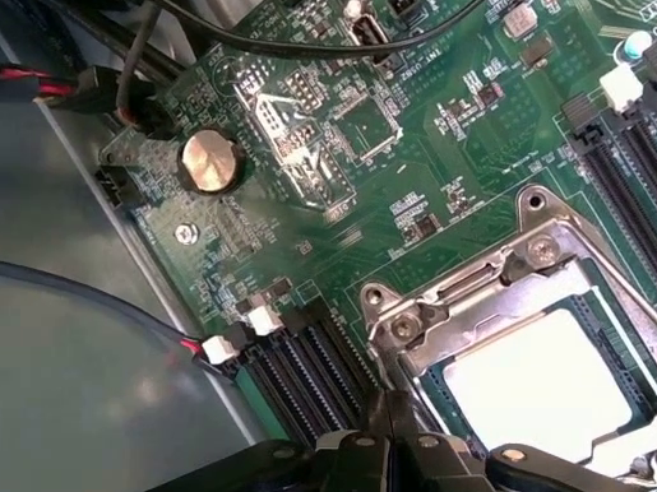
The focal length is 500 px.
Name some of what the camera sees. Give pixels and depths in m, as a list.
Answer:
- metal-framed socket (475, 293): 0.145 m
- cpu (536, 388): 0.141 m
- green motherboard (449, 137): 0.147 m
- coin battery (208, 159): 0.167 m

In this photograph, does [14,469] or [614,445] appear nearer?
[14,469]

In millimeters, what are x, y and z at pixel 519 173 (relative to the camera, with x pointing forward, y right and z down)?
(142, 55, -21)

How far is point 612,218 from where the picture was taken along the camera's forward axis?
13.4 centimetres

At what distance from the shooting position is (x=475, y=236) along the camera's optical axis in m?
0.148

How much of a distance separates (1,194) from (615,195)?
17.2 cm

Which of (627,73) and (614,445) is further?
(614,445)

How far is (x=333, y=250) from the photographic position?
0.536ft

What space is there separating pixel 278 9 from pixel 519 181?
90 millimetres

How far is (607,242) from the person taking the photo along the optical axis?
13.5 cm

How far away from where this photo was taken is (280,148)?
16.4 cm

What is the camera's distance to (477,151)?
14.5 centimetres

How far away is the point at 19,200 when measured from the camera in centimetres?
15.2

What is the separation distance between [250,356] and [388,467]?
0.074 m

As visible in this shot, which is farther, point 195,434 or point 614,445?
point 195,434

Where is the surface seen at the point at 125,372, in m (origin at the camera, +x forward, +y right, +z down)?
(0.149, -0.060, 0.038)

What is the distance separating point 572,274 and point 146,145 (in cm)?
14.5

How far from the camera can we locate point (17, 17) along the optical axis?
7.58 inches
